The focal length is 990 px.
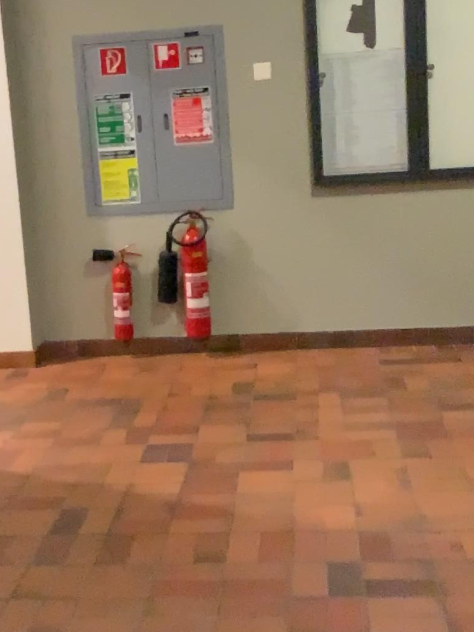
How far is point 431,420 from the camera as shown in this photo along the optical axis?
4148mm

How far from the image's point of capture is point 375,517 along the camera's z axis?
3275 mm

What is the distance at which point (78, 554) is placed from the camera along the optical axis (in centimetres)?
311

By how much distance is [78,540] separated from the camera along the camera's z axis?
126 inches

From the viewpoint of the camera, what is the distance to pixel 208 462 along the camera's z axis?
12.5ft

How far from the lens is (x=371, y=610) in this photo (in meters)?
2.72

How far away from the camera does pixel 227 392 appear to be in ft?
15.3

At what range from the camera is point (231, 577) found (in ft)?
9.61
